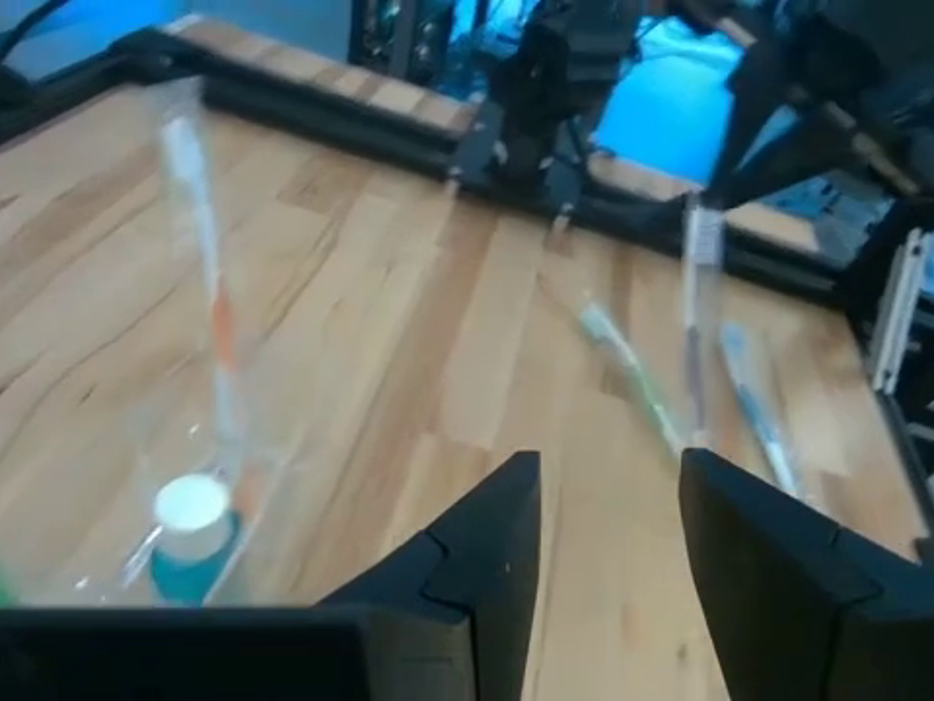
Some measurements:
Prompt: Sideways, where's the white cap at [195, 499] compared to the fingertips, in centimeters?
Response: left: 13.5 centimeters

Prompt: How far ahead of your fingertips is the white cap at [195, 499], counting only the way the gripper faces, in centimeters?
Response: 8.8 centimeters

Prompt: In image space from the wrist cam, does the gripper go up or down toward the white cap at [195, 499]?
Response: down

